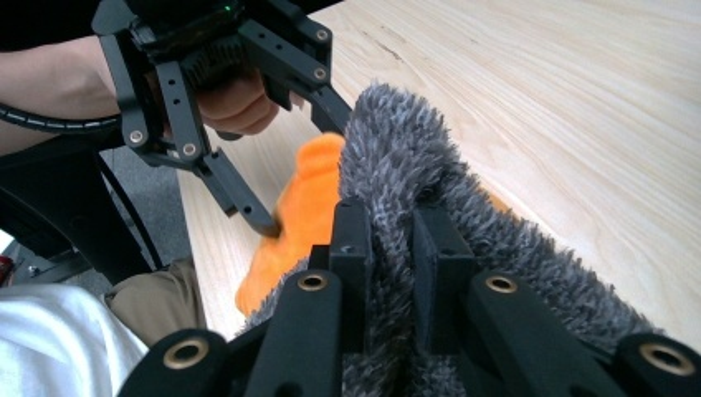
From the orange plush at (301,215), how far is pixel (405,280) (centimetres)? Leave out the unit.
5.7
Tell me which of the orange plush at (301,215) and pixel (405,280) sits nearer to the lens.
pixel (405,280)
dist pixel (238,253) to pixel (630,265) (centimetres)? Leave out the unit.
25.6
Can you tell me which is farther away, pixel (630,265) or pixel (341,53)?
pixel (341,53)
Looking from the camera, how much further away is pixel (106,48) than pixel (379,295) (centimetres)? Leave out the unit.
7.1
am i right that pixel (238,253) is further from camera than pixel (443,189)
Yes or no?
yes
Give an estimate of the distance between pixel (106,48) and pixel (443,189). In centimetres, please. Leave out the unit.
15.5
